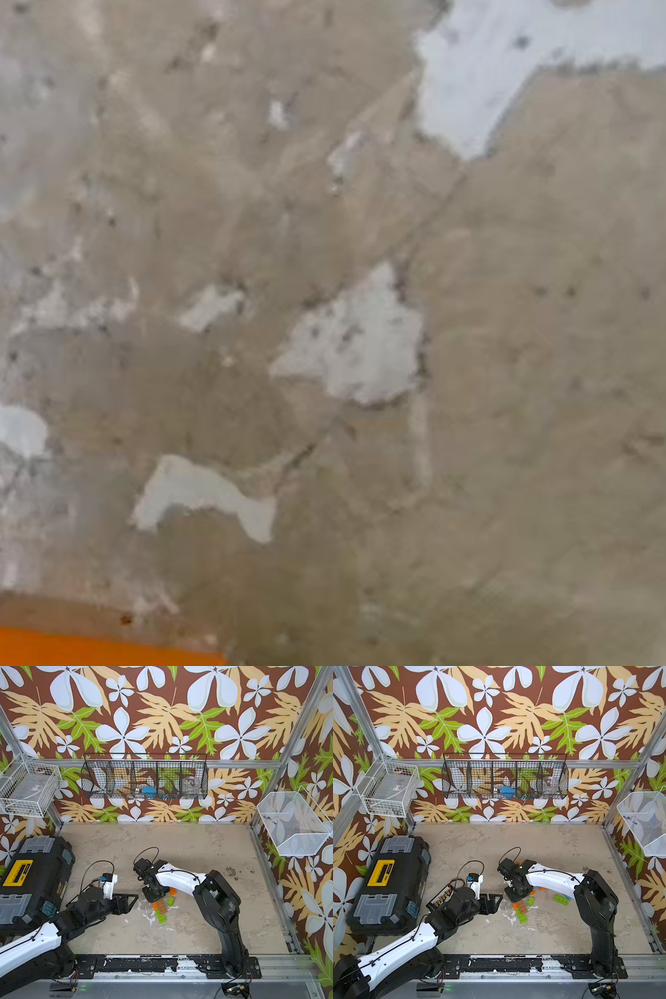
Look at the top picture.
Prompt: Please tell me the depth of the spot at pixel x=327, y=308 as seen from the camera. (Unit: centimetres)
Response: 9.5 centimetres

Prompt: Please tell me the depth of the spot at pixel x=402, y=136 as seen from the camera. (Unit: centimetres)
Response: 9.3 centimetres

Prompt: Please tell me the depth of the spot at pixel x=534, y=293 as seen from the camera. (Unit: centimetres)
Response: 10.0 centimetres

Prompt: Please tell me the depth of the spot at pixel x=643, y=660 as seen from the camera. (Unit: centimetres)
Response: 11.4 centimetres

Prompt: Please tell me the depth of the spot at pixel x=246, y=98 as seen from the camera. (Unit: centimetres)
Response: 8.8 centimetres

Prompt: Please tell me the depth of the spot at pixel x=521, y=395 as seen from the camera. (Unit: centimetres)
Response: 10.2 centimetres

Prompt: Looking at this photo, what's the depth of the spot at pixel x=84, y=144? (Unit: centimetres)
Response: 8.6 centimetres

